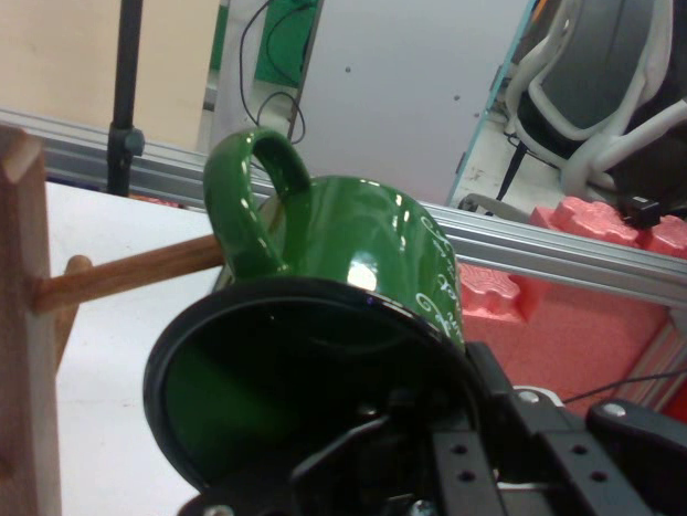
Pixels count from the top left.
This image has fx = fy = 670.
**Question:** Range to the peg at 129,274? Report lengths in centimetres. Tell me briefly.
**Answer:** Depth: 19.1 centimeters.

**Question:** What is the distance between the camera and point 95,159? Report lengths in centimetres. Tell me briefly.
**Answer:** About 85.5 centimeters from the camera.

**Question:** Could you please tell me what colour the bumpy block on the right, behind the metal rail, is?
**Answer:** The bumpy block is red.

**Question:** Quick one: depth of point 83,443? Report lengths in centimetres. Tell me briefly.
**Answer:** The camera is 46.4 centimeters from point 83,443.

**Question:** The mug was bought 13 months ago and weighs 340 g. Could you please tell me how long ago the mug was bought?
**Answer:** 13 months ago

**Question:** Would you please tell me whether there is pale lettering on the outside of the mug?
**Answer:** Yes, there is pale lettering on the outside of the mug.

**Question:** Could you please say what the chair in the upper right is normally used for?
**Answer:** Sitting on

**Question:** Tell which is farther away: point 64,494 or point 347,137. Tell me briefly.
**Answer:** Point 347,137, it's more distant.

